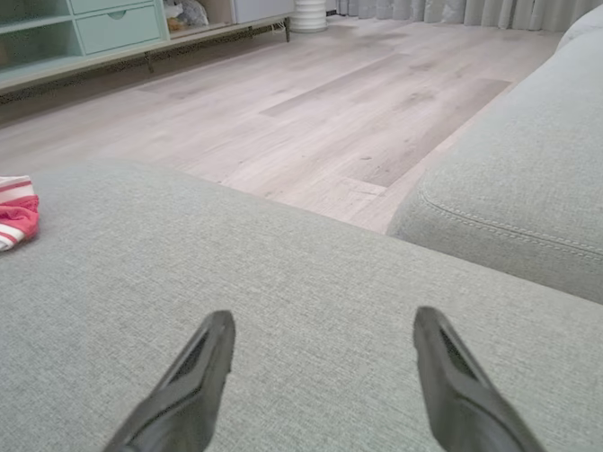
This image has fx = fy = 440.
depth check: the low cabinet at [83, 10] beyond the spot at [571, 131]?
[1] Yes [2] No
[1]
So how far away from us is the spot at [75, 121] in this picture?
[1] 6 feet [2] 9 feet
[1]
Give me the direct distance from the low cabinet at [83, 10] to the spot at [571, 131].
[1] 7 feet [2] 3 feet
[1]
What is the Euclidean distance between the spot at [143, 103] and the spot at [566, 60]?
[1] 3 feet [2] 5 feet [3] 19 feet [4] 10 feet
[2]
What is the depth value of the spot at [143, 103]?
[1] 13 feet [2] 7 feet [3] 3 feet
[2]
